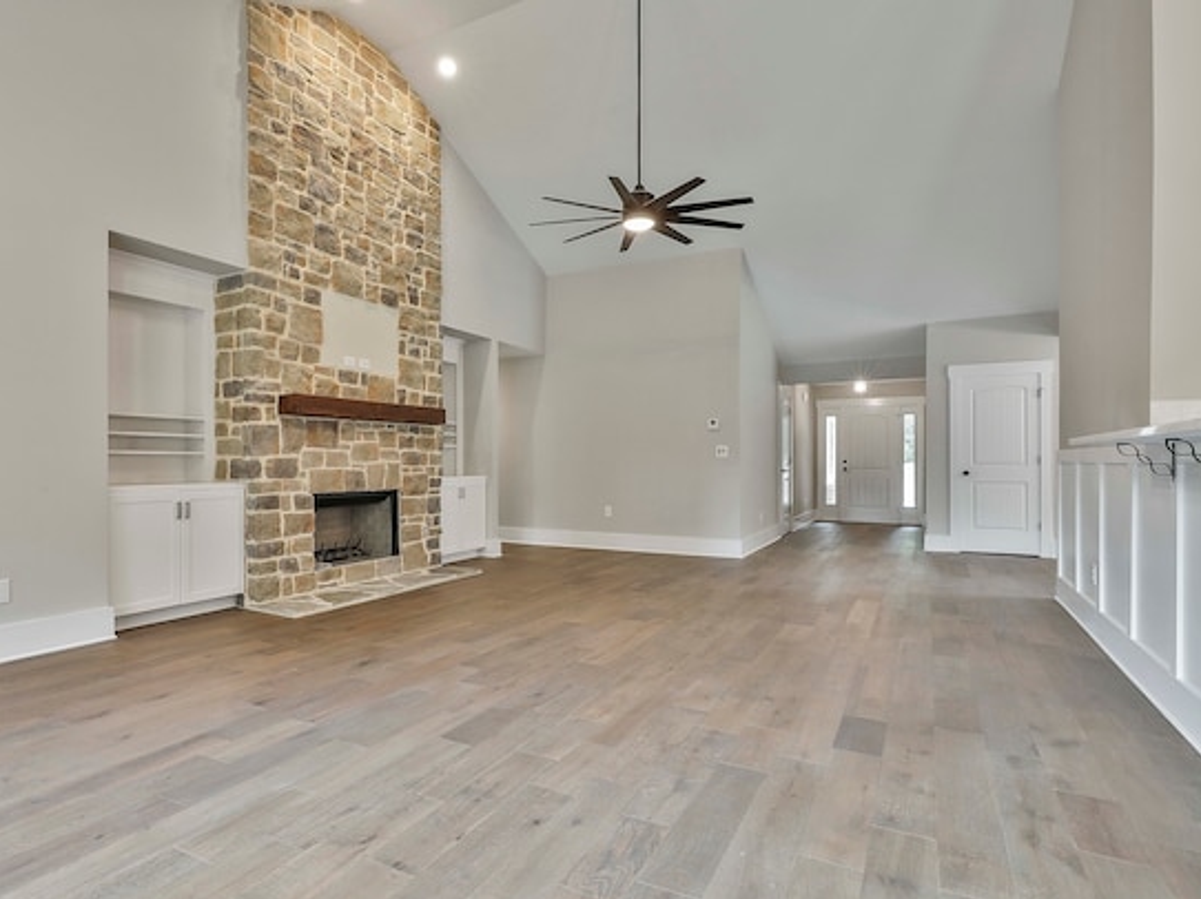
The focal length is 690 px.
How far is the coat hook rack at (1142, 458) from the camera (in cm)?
302.2
